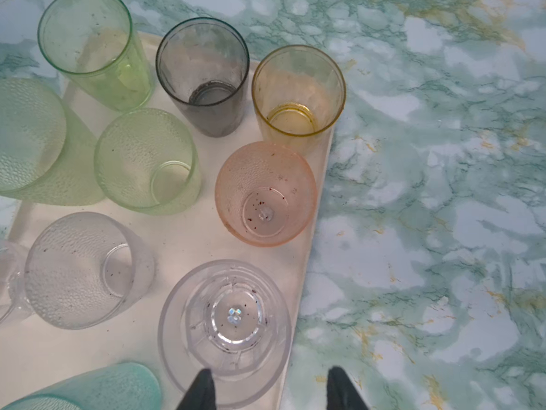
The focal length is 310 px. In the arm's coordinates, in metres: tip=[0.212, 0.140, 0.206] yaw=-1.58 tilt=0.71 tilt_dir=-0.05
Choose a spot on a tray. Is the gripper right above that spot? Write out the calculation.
Tray: pixel (29, 360)
Where the gripper would land: (257, 320)
Error right in the image ≈ -0.199 m
Error up in the image ≈ -0.030 m
Image right, in the arm's axes = (cos(yaw), sin(yaw)) = (cos(-1.58), sin(-1.58)) = (-0.009, -1.000)
Image up, in the arm's axes = (-sin(yaw), cos(yaw)) = (1.000, -0.009)
Move = error right · image right + error up · image up = -0.199 · (-0.009, -1.000) + (-0.030) · (1.000, -0.009) = (-0.028, 0.199) m
Target = tip + move = (0.212, 0.140) + (-0.028, 0.199) = (0.184, 0.339) m
Distance to move = √((-0.028)² + 0.199²) = 0.201 m
Lined up (within 0.02 m)? 0.201 ≥ 0.02, so no
